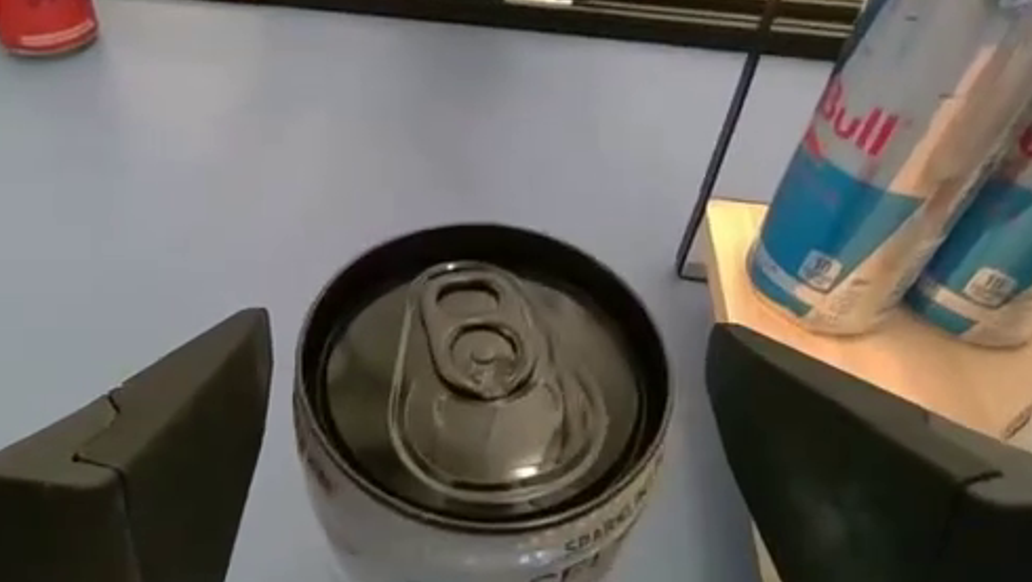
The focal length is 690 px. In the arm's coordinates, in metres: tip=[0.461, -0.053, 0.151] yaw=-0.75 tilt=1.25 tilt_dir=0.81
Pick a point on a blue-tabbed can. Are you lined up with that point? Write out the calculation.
Blue-tabbed can: at (1014, 262)
Spot straight below the gripper: (501, 353)
Offset right in the image ≈ 0.178 m
Offset up in the image ≈ 0.093 m
Image right, in the arm's axes = (cos(yaw), sin(yaw)) = (cos(-0.75), sin(-0.75)) = (0.732, -0.682)
Image up, in the arm's axes = (-sin(yaw), cos(yaw)) = (0.682, 0.732)
Move = offset right × image right + offset up × image up = 0.178 × (0.732, -0.682) + 0.093 × (0.682, 0.732) = (0.194, -0.053) m
Goal = tip + move = (0.461, -0.053) + (0.194, -0.053) = (0.655, -0.106) m
Length of the move = √(0.194² + (-0.053)²) = 0.201 m
Lined up (within 0.02 m)? 0.201 ≥ 0.02, so no
